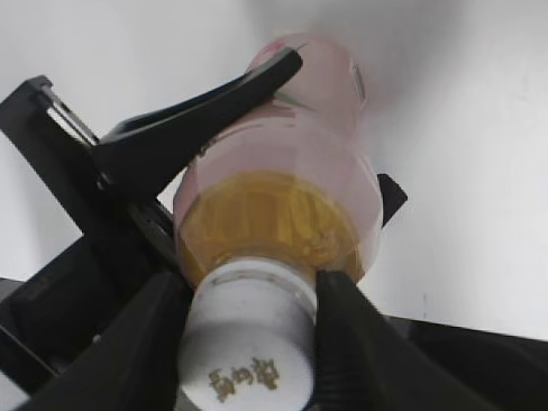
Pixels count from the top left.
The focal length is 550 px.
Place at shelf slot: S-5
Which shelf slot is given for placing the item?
Shelf slot S-5
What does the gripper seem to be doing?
It seems to be gripping or picking up a bottle-like object.
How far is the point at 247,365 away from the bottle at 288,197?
Close to 4.0 centimetres.
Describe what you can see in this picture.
A rounded, bottle-like object in pink and amber, with a white end carrying brown marks, is seen close up among black gripper parts. Behind it is a plain, pale surface, and there are dark areas along the bottom.
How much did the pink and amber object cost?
The photo doesn't show what it cost, so I can't tell.
